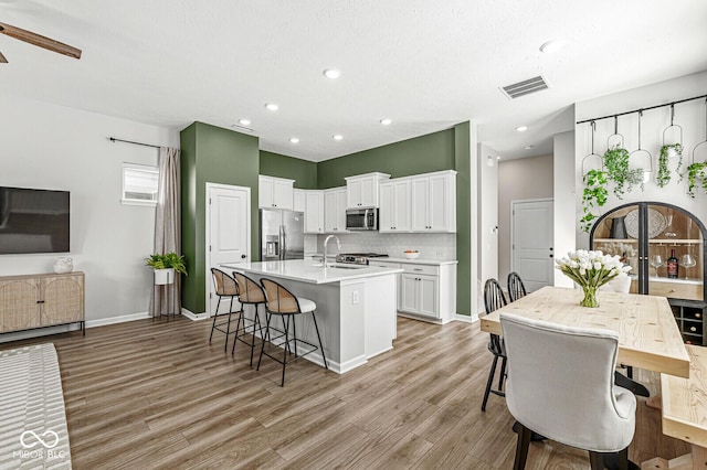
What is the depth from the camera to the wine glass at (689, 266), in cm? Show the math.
Opposite edges: (688, 252), (688, 279)
Physical size across the line of sight ~ 28.5 cm
Size in pixels = 279 - 252 = 27 px
Focal length ~ 330 px
Depth = focal length * physical size / size in pixels = 330 * 28.5 / 27 = 348.3 cm
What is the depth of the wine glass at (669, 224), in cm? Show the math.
Opposite edges: (670, 214), (670, 237)
Physical size across the line of sight ~ 24.7 cm
Size in pixels = 237 - 214 = 23 px
Depth = focal length * physical size / size in pixels = 330 * 24.7 / 23 = 354.4 cm
